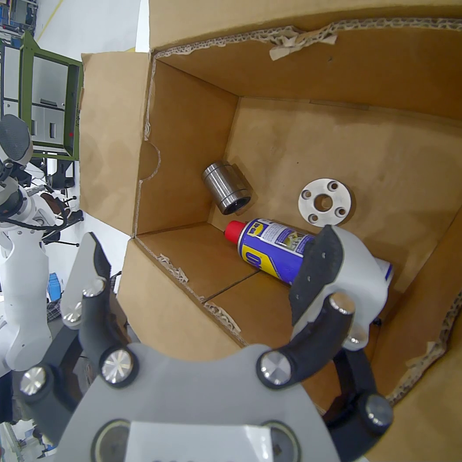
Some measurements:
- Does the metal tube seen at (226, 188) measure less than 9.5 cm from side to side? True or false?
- true
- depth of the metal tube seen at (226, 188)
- 31.2 cm
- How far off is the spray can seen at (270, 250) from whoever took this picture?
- 24.9 cm
